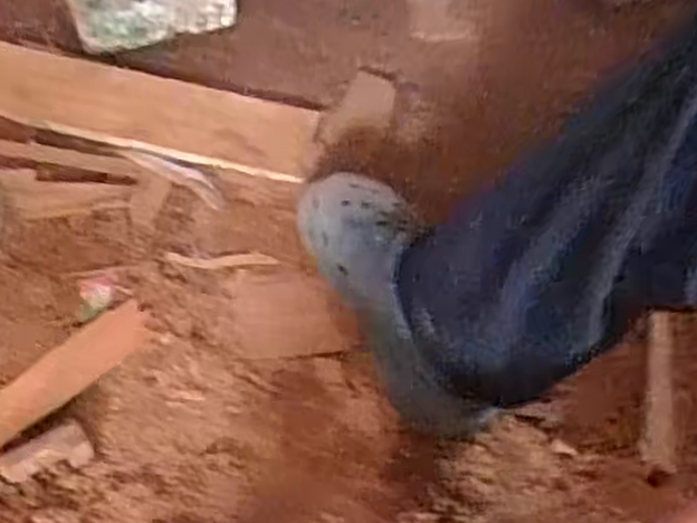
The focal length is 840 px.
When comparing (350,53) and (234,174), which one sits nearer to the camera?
(234,174)

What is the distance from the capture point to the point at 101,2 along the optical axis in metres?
0.889

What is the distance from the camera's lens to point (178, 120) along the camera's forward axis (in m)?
0.849

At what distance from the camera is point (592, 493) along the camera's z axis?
0.743 metres

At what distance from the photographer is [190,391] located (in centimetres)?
68.9

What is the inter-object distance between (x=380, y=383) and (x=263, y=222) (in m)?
0.189

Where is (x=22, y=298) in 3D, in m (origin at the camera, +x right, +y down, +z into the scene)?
(-0.288, 0.031, 0.710)

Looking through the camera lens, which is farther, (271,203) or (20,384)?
(271,203)

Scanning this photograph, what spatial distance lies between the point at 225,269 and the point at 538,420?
0.308 metres

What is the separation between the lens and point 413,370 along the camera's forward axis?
2.506 feet

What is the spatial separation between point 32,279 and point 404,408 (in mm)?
349

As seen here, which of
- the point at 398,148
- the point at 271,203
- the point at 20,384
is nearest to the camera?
the point at 20,384

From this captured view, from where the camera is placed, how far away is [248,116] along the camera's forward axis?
0.876 metres

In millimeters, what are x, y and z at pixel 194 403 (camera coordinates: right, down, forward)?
(-128, 118, 683)

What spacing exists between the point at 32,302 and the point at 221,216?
196 millimetres

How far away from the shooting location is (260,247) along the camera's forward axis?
79.2 centimetres

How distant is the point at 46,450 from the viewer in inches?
24.33

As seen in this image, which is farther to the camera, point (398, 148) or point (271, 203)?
point (398, 148)

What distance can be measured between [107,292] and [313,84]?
389mm

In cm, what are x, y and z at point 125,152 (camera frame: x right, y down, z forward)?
(-22.0, -10.6, 82.3)

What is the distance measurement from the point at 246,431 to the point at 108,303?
170mm

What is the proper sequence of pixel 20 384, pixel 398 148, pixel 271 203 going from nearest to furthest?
pixel 20 384, pixel 271 203, pixel 398 148

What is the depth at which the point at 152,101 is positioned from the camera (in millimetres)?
860
